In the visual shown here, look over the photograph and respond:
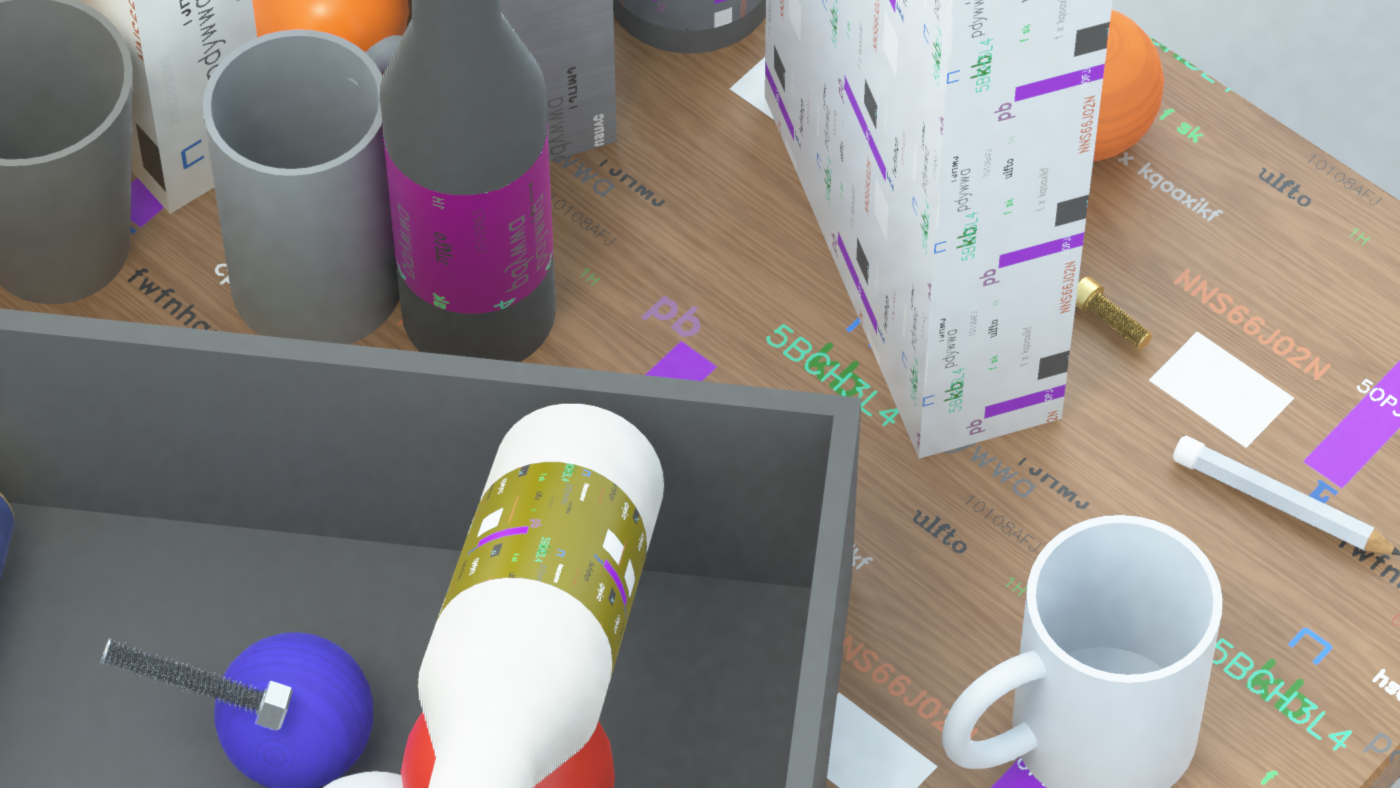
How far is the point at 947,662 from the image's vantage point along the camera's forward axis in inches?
63.80

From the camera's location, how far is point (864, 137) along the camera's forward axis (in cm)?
161.5

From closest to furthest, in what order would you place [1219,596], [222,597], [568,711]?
[568,711] → [1219,596] → [222,597]

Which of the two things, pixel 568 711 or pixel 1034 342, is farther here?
pixel 1034 342

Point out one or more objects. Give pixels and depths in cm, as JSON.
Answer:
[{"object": "mug", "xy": [314, 218], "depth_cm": 162.7}, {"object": "pencil", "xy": [1281, 496], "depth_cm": 164.9}]

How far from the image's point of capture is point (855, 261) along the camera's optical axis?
1.684m

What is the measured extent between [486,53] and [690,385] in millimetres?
138

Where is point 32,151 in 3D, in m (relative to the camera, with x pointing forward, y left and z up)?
(1.720, 0.261, 0.095)

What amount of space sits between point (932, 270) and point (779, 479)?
93 millimetres

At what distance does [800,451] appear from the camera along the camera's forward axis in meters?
1.559

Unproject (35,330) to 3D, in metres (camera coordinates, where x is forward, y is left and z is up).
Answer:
(1.558, 0.235, 0.022)

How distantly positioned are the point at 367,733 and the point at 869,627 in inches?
7.65

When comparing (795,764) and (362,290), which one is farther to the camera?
(362,290)

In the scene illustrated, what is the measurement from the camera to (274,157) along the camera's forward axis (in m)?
1.697

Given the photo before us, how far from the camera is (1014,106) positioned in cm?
150.1

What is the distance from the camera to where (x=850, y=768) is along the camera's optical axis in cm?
159.6

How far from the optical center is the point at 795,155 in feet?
5.703

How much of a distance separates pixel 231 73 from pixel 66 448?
0.152 meters
